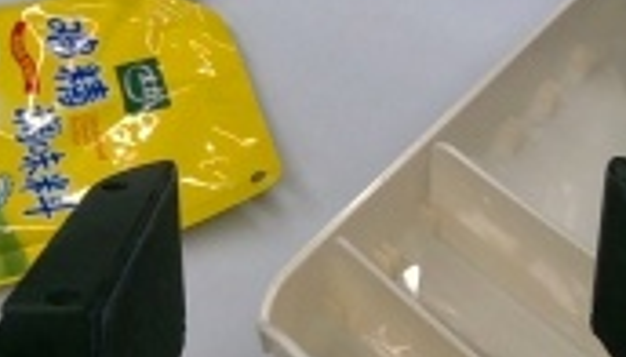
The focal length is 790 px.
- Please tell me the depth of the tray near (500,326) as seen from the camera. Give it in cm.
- 28.1 centimetres.
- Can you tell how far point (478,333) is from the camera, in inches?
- I'd estimate 11.0 inches.
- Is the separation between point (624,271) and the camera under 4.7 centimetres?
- No.
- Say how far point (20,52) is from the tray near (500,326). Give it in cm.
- roughly 23.2 centimetres
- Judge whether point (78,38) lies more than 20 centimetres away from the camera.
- Yes.
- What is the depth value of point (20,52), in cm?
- That's 34.6 centimetres.
